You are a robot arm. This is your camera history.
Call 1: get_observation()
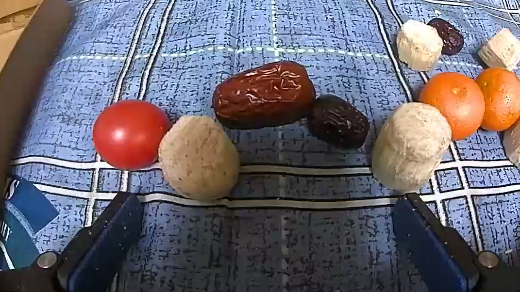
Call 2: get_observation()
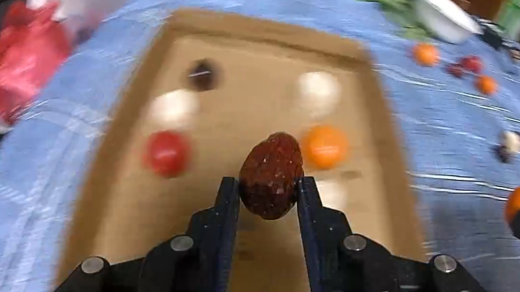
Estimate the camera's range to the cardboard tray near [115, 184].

17.5 cm

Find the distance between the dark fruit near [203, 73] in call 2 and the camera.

24.2 cm

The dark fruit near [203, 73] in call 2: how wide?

2.5 cm

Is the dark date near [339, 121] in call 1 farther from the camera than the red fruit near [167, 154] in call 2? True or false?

false

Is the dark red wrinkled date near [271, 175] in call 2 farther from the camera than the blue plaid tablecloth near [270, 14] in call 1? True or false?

false

